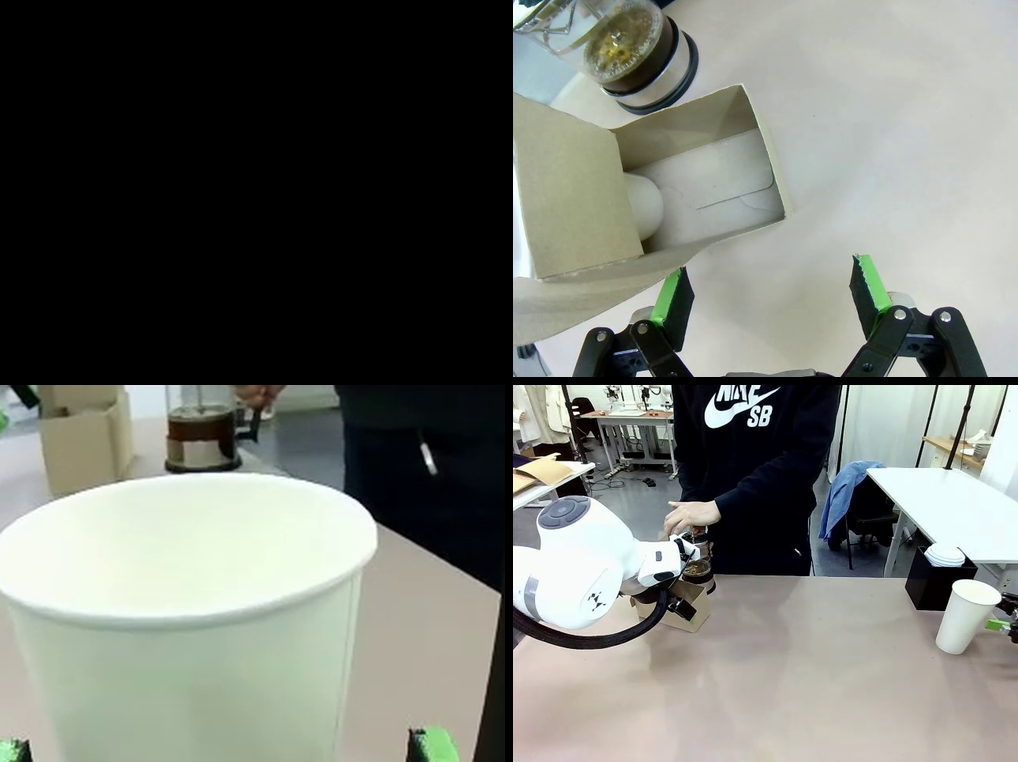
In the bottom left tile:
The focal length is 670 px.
- What distance is the cup located at column 191, row 717 from the camera at, in cm? Just the number.
= 12
- What distance is the spot at pixel column 127, row 633 from the camera at, in cm? Just the number.
= 11
- What distance is the spot at pixel column 250, row 649 from the camera at, in cm? Just the number.
= 12
- What distance is the spot at pixel column 367, row 488 from the camera at, in cm? Just the number.
= 72
- What distance is the spot at pixel column 452, row 609 from the camera at, in cm? Just the number.
= 46
